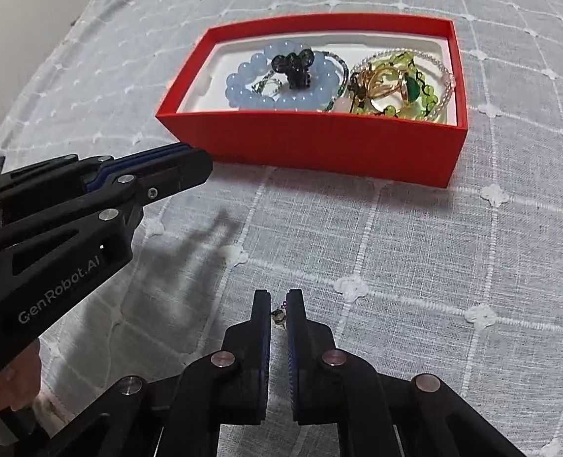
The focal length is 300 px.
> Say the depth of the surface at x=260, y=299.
Approximately 116 mm.
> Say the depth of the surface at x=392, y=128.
Approximately 128 mm.
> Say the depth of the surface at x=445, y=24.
Approximately 136 mm.
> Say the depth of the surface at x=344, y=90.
Approximately 157 mm.
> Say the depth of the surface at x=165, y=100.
Approximately 180 mm.
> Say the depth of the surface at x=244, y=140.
Approximately 181 mm.
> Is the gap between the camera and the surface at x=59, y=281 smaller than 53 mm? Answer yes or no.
No
